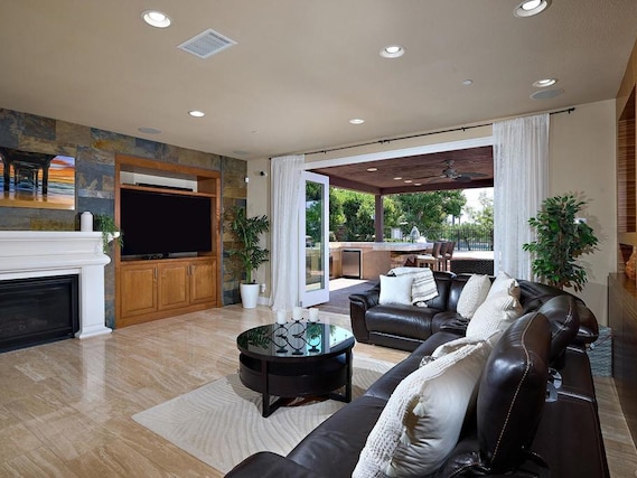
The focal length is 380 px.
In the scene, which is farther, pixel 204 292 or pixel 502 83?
pixel 204 292

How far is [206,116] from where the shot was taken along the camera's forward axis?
4.37 m

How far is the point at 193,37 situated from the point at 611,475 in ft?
12.0

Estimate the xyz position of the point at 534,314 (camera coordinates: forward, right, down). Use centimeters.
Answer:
(148, 84, 29)

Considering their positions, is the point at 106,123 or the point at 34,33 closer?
the point at 34,33

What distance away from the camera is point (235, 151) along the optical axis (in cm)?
621

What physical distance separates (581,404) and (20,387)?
3.92m

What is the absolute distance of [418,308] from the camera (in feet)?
13.6

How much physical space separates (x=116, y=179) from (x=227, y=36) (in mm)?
3373

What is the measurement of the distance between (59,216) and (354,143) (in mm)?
4002

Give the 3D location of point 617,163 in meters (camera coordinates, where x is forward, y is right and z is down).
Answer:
(3.78, 2.96, -0.74)

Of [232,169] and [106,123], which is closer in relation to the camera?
[106,123]

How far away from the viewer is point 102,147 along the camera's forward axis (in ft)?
16.3

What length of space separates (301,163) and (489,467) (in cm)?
551

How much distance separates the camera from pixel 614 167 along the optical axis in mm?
3859

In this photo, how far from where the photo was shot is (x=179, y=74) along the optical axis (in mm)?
3211

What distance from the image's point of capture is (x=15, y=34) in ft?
8.34

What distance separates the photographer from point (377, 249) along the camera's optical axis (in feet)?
33.2

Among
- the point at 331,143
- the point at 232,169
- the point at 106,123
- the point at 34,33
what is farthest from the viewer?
the point at 232,169

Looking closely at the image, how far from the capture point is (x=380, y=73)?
317 centimetres

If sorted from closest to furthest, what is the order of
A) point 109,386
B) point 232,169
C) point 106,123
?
point 109,386, point 106,123, point 232,169

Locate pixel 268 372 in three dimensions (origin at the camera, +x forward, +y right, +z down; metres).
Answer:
(2.62, -0.35, 0.93)

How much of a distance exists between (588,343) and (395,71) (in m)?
2.38
